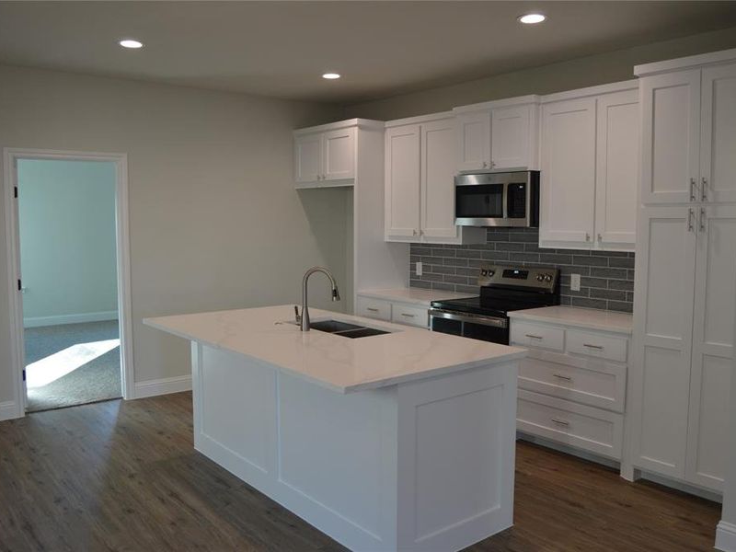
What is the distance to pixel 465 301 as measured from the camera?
485cm

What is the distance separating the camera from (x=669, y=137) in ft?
11.3

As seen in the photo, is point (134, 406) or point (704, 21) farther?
point (134, 406)

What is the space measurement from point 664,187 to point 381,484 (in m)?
2.15

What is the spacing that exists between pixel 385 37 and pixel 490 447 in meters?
2.46

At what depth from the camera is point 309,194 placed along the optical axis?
21.0ft

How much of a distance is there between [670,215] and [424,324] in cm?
205

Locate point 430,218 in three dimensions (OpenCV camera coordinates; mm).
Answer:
(496, -459, 5246)

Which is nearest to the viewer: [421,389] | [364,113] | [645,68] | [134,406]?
[421,389]

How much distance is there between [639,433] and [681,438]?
0.24m

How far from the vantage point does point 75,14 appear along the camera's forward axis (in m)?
3.56

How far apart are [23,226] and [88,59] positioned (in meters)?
5.00

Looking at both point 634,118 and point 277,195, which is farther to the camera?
point 277,195

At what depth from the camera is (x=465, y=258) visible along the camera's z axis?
5420 mm

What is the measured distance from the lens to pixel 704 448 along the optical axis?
3387 millimetres

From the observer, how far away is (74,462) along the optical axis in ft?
13.4

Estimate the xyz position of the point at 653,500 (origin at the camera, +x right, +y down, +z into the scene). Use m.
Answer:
(1.53, 1.20, 3.49)

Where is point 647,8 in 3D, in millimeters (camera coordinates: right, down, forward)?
(1446, -1384, 3382)

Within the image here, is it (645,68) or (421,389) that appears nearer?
(421,389)

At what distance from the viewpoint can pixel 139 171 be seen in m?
5.40

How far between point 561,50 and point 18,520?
13.5ft

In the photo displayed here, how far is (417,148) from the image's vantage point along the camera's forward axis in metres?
5.31

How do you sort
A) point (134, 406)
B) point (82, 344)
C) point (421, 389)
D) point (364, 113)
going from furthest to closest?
1. point (82, 344)
2. point (364, 113)
3. point (134, 406)
4. point (421, 389)
